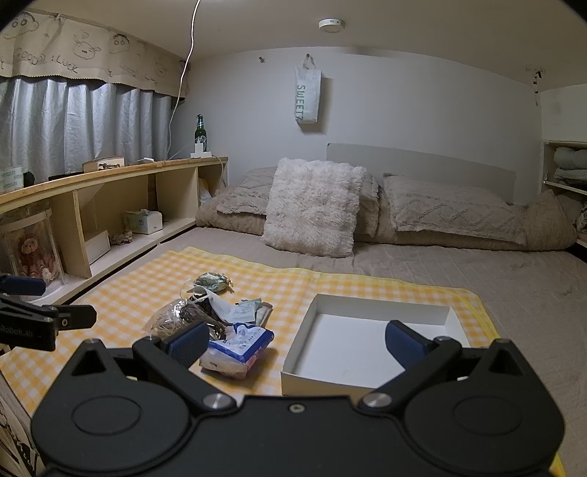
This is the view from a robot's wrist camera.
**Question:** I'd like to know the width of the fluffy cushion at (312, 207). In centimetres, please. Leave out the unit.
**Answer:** 34.3

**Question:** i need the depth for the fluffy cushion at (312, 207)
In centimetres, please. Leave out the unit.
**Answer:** 97.5

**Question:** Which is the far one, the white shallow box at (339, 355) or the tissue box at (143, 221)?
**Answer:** tissue box

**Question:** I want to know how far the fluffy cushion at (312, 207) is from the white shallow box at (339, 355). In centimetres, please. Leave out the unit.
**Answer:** 61.1

